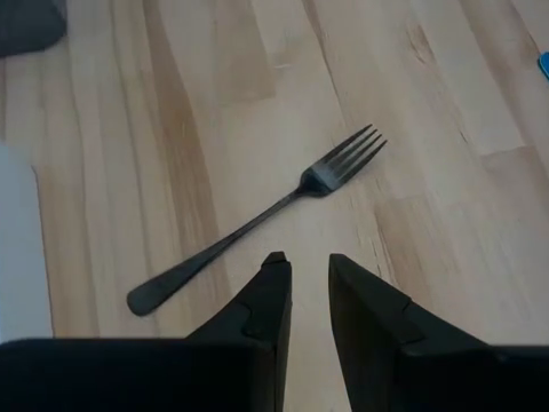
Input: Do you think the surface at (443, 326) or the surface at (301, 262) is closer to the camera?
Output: the surface at (443, 326)
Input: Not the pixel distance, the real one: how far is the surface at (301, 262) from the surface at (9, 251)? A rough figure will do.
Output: 17 cm
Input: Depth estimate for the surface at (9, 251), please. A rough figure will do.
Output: 21 cm
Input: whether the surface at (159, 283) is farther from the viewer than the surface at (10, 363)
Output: yes
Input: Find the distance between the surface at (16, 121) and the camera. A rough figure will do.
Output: 29 cm
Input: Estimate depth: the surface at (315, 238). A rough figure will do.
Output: 26 cm
